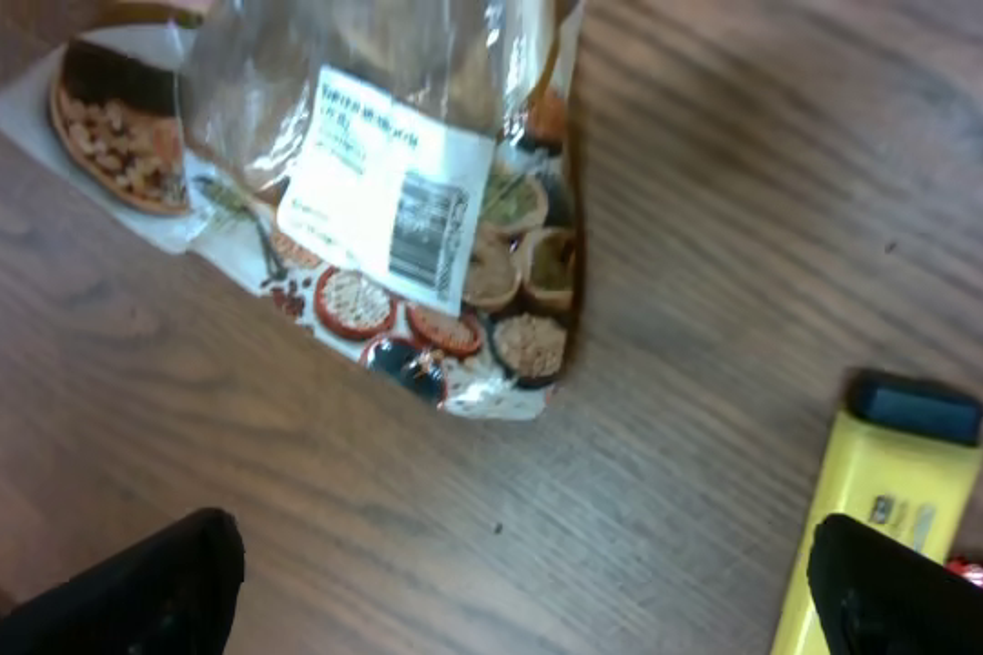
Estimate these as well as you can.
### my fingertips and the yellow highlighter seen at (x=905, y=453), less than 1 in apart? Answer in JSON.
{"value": false}

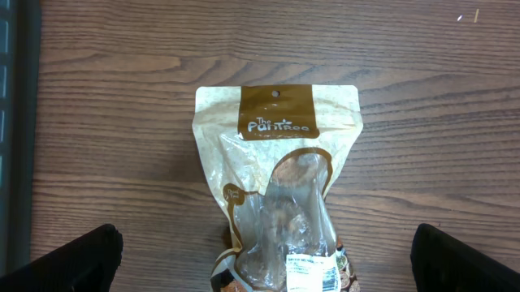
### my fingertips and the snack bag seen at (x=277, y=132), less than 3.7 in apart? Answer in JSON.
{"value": false}

